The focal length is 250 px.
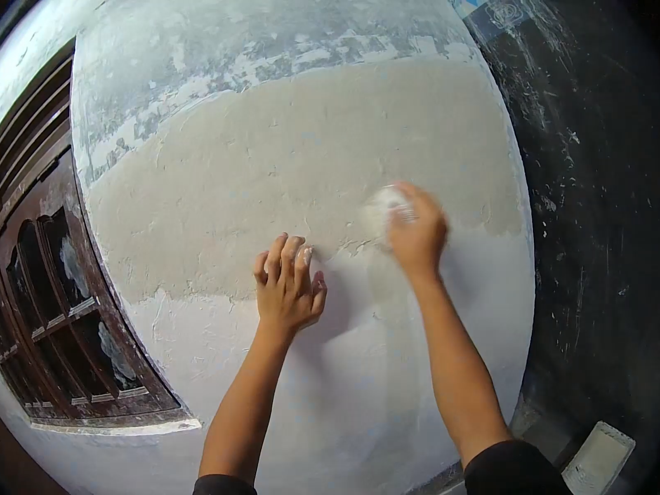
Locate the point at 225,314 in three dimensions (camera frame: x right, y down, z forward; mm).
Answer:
(-164, 106, 365)

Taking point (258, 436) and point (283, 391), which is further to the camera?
point (283, 391)

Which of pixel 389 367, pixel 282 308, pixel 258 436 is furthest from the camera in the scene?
pixel 389 367

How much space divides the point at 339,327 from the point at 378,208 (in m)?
0.208

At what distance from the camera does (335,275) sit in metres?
0.398

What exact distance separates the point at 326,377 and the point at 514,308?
0.504 meters

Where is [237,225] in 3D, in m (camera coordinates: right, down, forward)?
(-0.135, -0.033, 0.354)

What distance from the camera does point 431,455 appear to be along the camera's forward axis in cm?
52.2

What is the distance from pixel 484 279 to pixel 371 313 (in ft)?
0.890

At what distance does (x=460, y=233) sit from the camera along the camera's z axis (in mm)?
437

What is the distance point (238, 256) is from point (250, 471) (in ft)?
0.996

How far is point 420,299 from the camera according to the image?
0.303 metres

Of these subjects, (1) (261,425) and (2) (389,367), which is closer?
(1) (261,425)

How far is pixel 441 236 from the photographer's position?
0.312 meters

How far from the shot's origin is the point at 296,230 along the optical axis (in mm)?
374

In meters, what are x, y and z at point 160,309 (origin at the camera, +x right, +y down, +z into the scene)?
(-0.278, 0.101, 0.339)

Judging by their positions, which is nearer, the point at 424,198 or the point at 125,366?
the point at 424,198

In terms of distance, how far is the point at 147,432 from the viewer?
0.363 metres

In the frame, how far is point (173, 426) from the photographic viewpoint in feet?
1.265

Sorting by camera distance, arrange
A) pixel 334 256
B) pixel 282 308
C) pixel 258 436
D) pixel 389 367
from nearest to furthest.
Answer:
1. pixel 258 436
2. pixel 282 308
3. pixel 334 256
4. pixel 389 367

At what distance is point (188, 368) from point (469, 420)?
1.467ft

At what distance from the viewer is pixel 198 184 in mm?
330

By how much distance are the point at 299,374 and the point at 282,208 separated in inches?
11.60
